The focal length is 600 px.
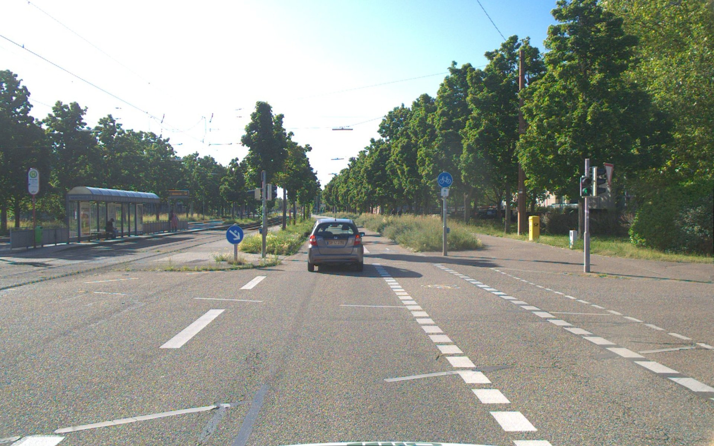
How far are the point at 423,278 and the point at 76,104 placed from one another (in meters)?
59.2

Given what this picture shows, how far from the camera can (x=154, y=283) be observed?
14.2 metres

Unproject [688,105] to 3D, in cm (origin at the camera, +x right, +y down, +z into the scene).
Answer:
(1449, -483, 2669)

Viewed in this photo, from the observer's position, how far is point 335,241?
55.9 ft

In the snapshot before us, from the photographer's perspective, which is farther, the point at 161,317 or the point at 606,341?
the point at 161,317

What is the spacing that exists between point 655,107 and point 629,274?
13.3 m

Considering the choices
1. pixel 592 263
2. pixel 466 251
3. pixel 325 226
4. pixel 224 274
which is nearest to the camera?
pixel 224 274

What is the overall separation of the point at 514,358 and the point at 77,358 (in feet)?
16.2

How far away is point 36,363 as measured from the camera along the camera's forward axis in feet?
21.5

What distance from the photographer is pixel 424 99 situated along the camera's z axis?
204 feet

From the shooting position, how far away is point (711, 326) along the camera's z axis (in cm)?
896

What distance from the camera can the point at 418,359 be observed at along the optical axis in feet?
22.2

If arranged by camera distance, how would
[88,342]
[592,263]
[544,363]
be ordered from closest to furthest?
[544,363] < [88,342] < [592,263]

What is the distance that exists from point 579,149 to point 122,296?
68.4ft

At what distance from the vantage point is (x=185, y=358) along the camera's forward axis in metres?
6.72

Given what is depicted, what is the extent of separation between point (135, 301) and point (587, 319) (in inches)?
316

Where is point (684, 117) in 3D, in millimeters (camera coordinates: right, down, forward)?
(14250, -4322, 26619)

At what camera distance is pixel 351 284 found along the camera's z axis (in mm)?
14261

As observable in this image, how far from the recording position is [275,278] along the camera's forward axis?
15.5 meters

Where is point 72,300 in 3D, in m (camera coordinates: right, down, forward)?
(-5.48, 1.47, 11.32)

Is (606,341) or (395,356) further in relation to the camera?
(606,341)

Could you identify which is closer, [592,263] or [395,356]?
[395,356]

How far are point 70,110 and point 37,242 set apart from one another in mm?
40004
